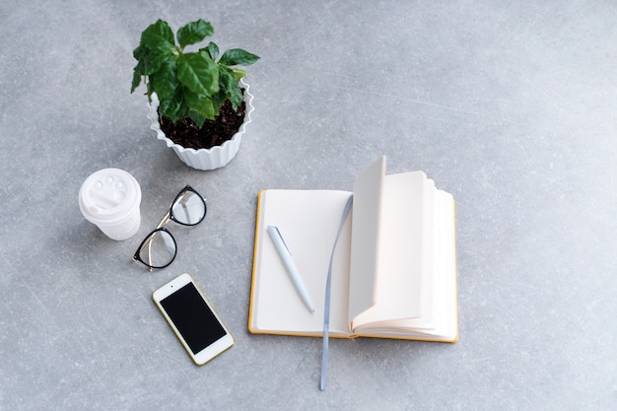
The estimated length of the smartphone near <192, 318> is 0.13 m.
The real-world width of the open notebook is close to 0.29 m.
The actual length of the white pen is close to 0.14 m.
In the real scene, the white pen near <290, 266> and the open notebook near <365, 259> are separated by 0.12 m, point to point.
The estimate for the length of the eyeglasses is 0.13 m.
